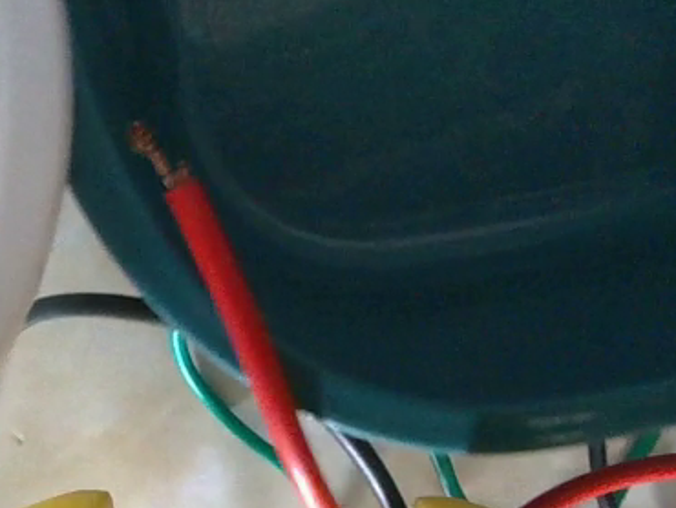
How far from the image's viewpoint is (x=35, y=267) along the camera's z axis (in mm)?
63

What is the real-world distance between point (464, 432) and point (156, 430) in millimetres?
76

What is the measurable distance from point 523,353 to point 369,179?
0.06 meters

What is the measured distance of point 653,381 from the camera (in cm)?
8.2

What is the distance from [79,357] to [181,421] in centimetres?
2.3

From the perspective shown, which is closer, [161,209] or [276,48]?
[161,209]

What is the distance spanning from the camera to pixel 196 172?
4.93 inches

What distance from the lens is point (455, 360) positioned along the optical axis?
8.9cm

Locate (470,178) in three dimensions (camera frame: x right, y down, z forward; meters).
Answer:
(0.025, -0.014, 0.141)

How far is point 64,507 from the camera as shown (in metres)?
0.08

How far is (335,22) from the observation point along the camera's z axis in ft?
0.44

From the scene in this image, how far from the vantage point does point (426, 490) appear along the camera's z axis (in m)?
0.15

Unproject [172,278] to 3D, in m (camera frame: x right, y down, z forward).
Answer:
(-0.016, 0.002, 0.068)

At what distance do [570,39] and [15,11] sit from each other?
11.3 cm

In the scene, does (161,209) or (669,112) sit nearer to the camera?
(161,209)

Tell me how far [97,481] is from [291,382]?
0.08 m

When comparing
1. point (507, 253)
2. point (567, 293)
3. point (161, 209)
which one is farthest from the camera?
point (507, 253)

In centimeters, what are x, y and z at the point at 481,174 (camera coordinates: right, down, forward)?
(2.7, -1.5, 14.2)

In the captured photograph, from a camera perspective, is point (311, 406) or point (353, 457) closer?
point (311, 406)

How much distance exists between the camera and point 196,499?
0.445ft

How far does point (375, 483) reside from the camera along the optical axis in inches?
5.55

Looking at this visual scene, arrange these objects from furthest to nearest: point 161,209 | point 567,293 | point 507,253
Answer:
point 507,253 > point 567,293 > point 161,209

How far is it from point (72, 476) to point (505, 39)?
4.60 inches
